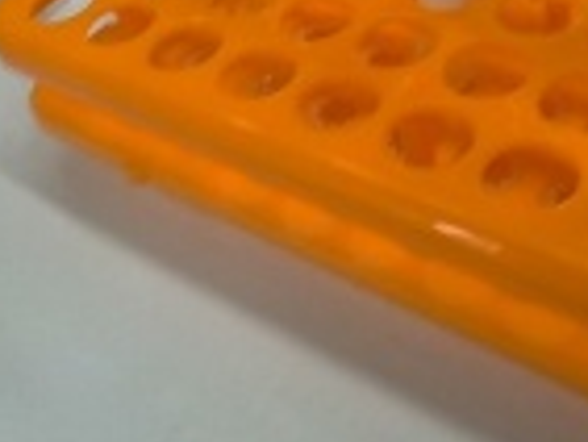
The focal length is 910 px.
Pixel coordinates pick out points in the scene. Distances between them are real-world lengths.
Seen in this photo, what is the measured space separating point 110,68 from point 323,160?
0.06 meters

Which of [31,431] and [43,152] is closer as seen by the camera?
[31,431]

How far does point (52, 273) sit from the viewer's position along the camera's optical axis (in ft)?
0.79

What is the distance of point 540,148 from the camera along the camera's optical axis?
17.1cm

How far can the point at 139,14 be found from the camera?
0.757 ft

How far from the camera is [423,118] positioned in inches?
7.27

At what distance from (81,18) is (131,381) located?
9.1cm

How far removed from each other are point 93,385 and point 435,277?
8.5 cm

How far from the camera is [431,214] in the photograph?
168 mm

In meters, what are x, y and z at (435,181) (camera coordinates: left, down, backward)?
(-0.027, -0.008, -0.171)

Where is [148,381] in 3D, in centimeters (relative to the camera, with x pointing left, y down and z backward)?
(3.4, 3.7, -21.3)

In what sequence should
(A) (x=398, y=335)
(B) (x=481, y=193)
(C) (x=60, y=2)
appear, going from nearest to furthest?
(B) (x=481, y=193) < (A) (x=398, y=335) < (C) (x=60, y=2)

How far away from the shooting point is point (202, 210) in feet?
0.74

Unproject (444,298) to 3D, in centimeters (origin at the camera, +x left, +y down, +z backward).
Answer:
(-3.1, 1.6, -18.6)

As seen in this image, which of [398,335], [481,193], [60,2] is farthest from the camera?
[60,2]

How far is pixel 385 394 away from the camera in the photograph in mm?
199

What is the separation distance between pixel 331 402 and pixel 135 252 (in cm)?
7.1

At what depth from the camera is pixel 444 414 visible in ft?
0.63

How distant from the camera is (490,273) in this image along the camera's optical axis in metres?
0.17

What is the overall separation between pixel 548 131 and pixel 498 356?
55 mm

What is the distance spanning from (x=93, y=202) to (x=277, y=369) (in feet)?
0.26

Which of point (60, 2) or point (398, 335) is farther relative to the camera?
point (60, 2)
